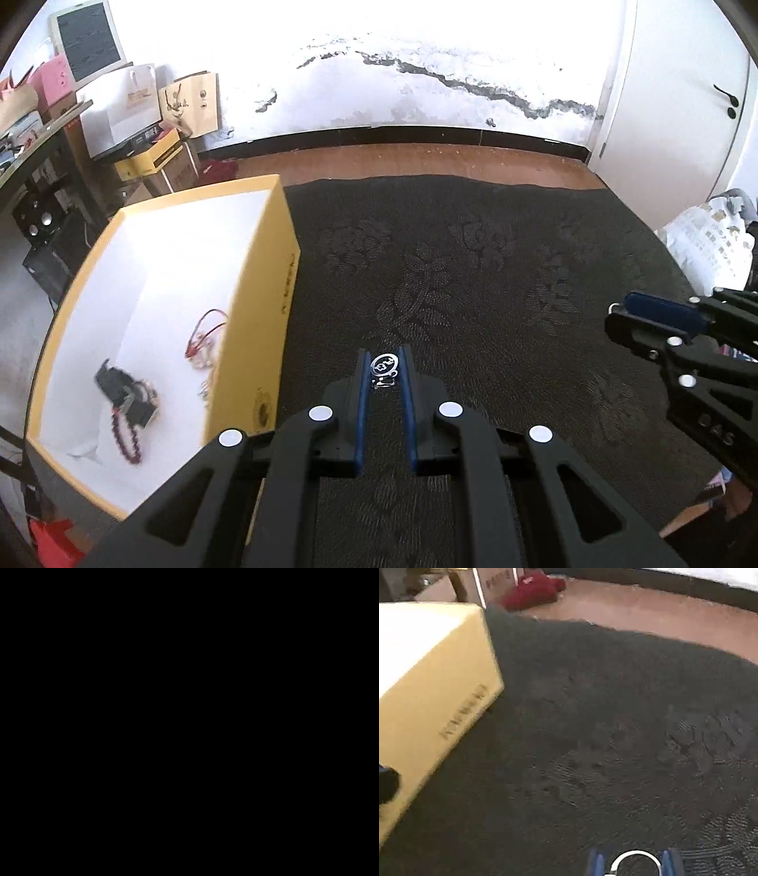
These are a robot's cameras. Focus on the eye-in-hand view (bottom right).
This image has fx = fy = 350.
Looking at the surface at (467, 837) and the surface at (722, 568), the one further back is the surface at (722, 568).
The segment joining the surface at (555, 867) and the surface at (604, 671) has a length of 0.24 m.
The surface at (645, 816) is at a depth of 0.27 m.
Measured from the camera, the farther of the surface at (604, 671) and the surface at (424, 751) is the surface at (604, 671).
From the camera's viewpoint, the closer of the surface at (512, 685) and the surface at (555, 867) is the surface at (555, 867).
